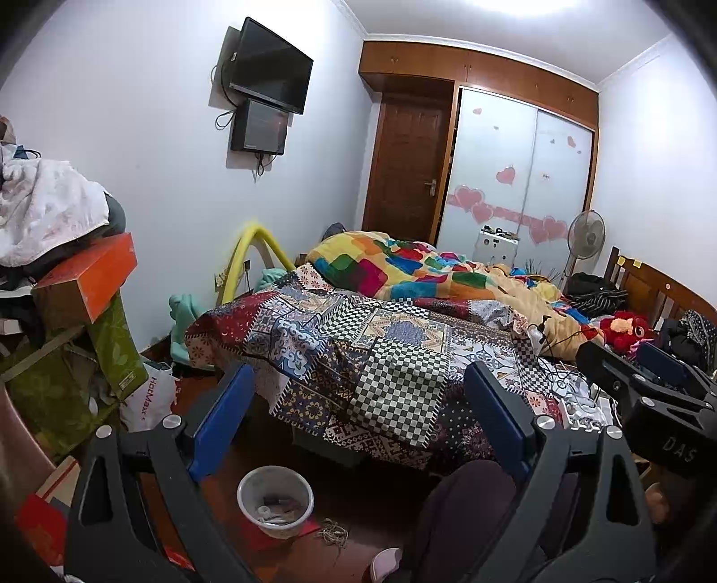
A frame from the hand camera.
Operator: Find the distance between the white bag @ (149, 396) and the camera.
Robot: 0.70 m
Operator: Find the distance between the point at (478, 216) and the camera.
Robot: 2.37 m
Operator: Find the distance between the point at (404, 306) and the camera.
Robot: 0.91 m
